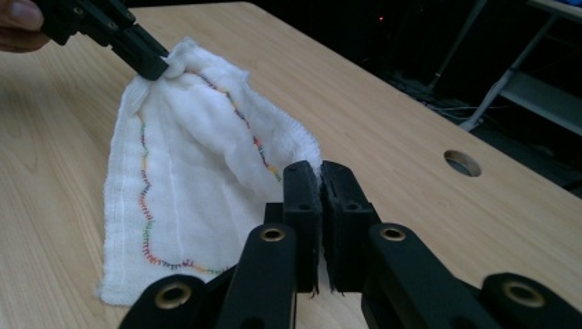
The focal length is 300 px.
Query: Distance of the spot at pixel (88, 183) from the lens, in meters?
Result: 0.245 meters
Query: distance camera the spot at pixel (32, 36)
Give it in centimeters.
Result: 24.0 centimeters
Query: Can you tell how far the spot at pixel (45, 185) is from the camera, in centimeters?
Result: 23.5 centimeters
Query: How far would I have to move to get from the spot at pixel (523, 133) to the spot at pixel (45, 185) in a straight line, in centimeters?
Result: 225.1 centimeters
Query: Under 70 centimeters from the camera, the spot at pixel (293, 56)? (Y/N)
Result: Y
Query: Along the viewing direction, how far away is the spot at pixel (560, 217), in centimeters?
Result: 34.3 centimeters
